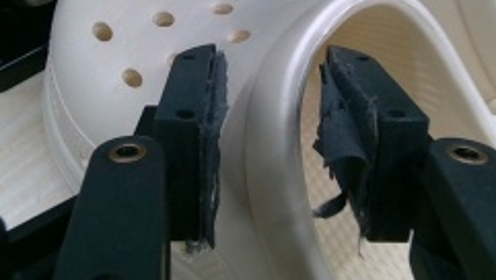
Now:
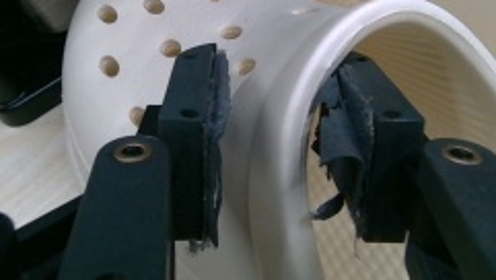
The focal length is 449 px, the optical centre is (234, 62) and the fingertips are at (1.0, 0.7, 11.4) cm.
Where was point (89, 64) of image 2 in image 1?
[80, 30]
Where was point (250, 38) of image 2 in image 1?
[240, 15]
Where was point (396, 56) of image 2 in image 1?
[369, 36]
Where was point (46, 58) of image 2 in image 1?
[33, 26]
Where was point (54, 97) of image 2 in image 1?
[33, 66]
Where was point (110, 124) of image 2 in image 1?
[99, 87]
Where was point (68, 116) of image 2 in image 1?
[51, 84]
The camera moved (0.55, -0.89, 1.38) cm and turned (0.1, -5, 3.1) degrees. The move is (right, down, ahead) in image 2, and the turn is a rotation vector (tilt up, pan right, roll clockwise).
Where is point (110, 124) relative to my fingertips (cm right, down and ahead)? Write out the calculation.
Match in image 1: (99, 87)
Lens distortion: small
With the camera's turn undone = (99, 87) rotated by (-0.1, 5, -3.1) degrees = (142, 93)
Disparity in x = 142 - 110 = 32 px
Pixels from centre = 142 - 234 = -92 px
Depth = (focal length * move right - pixels from centre * move ahead) / disparity = (449 * 0.55 - (-92) * 1.38) / 32 = (246.95 - (-126.96)) / 32 = 373.91 / 32 = 11.7 cm
Right of the camera = (x - centre x) * depth / focal length = (110 - 234) * 11.7 / 449 = -3.2 cm
Down from the camera = (y - centre y) * depth / focal length = (124 - 62) * 11.7 / 449 = 1.6 cm
Offset = (right, down, depth) - fingertips = (-3.2, 1.6, 11.7) - (1.0, 0.7, 11.4) = (-4.2, 0.9, 0.3) cm
Would the fingertips close on that exact spot? maybe
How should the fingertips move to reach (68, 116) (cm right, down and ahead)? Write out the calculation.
Match in image 1: (51, 84)
Lens distortion: small
With the camera's turn undone = (51, 84) rotated by (-0.1, 5, -3.1) degrees = (97, 93)
Disparity in x = 97 - 68 = 29 px
Pixels from centre = 97 - 234 = -137 px
Depth = (focal length * move right - pixels from centre * move ahead) / disparity = (449 * 0.55 - (-137) * 1.38) / 29 = (246.95 - (-189.06)) / 29 = 436.01 / 29 = 15.0 cm
Right of the camera = (x - centre x) * depth / focal length = (68 - 234) * 15.0 / 449 = -5.5 cm
Down from the camera = (y - centre y) * depth / focal length = (116 - 62) * 15.0 / 449 = 1.8 cm
Offset = (right, down, depth) - fingertips = (-5.5, 1.8, 15.0) - (1.0, 0.7, 11.4) = (-6.5, 1.1, 3.6) cm
Would the fingertips close on that exact spot? no
